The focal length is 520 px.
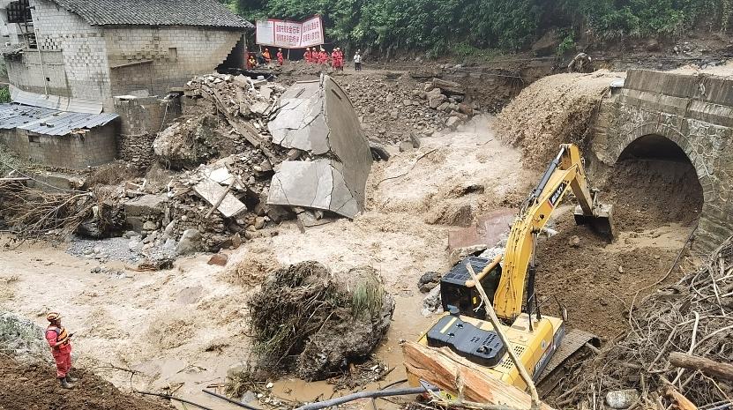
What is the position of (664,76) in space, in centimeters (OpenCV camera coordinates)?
(602, -260, 1048)

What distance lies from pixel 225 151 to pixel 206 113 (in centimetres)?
165

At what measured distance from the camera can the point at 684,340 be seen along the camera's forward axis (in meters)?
5.40

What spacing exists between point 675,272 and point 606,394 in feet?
15.7

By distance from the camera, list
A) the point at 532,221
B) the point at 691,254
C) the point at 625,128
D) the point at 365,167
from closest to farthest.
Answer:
1. the point at 532,221
2. the point at 691,254
3. the point at 625,128
4. the point at 365,167

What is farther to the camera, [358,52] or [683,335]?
[358,52]

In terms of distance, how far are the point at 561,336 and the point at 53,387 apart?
260 inches

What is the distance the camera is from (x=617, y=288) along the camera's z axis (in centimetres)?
890

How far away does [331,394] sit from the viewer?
753cm

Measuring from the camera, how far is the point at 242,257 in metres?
12.6

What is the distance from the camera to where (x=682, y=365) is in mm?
4578

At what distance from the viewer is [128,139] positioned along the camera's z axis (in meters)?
18.4

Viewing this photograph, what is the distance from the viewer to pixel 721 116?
361 inches

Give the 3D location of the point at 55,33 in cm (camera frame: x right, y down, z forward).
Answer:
(-1201, -663, 2002)

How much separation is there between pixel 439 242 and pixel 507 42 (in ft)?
41.9

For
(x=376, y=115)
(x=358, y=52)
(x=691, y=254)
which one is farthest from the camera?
(x=358, y=52)

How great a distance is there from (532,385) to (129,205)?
1370cm

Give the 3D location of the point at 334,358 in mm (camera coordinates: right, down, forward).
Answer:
(-476, 2301, 7781)

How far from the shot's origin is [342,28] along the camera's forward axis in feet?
90.0

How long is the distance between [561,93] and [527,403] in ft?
41.5

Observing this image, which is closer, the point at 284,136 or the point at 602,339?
the point at 602,339

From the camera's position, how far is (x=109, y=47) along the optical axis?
19062 millimetres

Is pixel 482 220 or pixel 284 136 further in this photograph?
pixel 284 136
